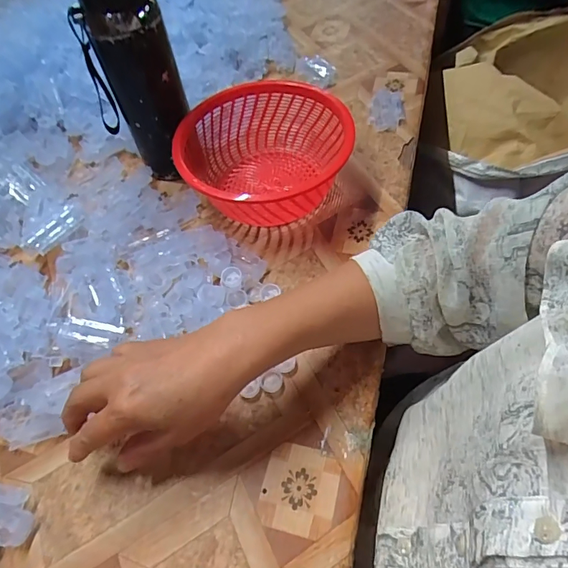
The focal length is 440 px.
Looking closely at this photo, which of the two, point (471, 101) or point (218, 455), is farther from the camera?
point (471, 101)

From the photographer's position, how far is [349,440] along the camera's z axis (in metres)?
0.36

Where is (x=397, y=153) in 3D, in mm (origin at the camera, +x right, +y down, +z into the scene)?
(139, -160, 536)

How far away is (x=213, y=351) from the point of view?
30.2 cm

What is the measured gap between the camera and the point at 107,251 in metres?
0.45

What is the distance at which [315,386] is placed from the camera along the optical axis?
1.265 feet

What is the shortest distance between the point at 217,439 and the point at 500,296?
9.74 inches

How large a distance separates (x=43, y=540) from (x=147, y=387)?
165 mm

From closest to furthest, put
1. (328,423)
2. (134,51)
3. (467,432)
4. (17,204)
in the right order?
(467,432) → (328,423) → (134,51) → (17,204)

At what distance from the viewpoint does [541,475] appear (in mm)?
210

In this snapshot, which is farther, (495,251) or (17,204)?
(17,204)

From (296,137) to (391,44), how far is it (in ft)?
0.78

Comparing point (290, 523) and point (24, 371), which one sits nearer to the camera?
point (290, 523)

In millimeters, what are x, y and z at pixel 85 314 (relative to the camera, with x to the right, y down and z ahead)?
(-190, 29, 421)

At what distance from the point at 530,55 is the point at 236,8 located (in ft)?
1.84

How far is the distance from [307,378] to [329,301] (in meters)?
0.10

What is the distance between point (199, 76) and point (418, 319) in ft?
1.48

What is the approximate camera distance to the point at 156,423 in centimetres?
28.7

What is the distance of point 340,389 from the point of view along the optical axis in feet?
1.25

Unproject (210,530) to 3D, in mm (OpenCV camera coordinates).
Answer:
(-55, 184, 329)

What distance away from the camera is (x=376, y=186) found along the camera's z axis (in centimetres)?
50.9

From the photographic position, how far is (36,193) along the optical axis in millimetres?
513

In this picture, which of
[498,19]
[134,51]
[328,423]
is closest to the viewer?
[328,423]
